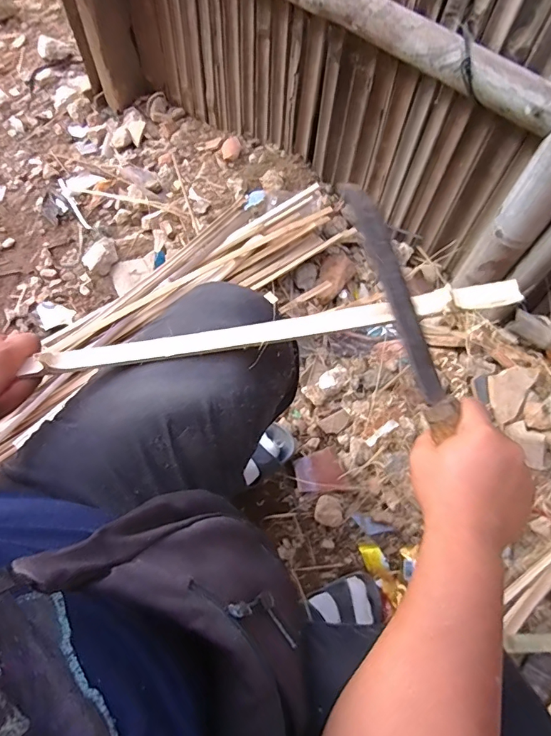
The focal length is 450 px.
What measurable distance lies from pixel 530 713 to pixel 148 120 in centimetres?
124.1

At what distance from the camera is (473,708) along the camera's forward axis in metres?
0.274

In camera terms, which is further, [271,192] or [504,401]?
[271,192]

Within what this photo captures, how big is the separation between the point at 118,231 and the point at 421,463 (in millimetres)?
872

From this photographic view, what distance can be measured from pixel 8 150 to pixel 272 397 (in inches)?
40.47

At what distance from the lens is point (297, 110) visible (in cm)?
90.3

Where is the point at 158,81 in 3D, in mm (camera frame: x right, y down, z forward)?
(-279, -683, 1069)

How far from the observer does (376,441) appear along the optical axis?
810 millimetres

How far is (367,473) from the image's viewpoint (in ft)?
2.599

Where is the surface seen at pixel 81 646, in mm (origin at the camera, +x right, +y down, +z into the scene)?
(-115, 165, 266)

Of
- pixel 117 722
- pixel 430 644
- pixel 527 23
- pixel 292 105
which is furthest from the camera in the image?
pixel 292 105

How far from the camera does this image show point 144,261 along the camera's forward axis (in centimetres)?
94.5

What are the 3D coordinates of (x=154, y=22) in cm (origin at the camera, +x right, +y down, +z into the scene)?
(-26.3, -74.8, 97.1)

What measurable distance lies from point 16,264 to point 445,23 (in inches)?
35.69

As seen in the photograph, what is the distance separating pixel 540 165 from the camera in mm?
645

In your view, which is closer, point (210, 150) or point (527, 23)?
point (527, 23)

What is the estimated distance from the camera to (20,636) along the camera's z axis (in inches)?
9.44

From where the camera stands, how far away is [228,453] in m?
0.460

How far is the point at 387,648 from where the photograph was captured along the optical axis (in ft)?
1.024

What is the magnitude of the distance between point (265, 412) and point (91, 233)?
2.310 feet

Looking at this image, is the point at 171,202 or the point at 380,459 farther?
the point at 171,202

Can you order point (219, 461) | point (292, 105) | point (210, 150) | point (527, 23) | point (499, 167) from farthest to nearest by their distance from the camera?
point (210, 150) → point (292, 105) → point (499, 167) → point (527, 23) → point (219, 461)

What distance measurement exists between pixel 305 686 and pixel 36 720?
18.6cm
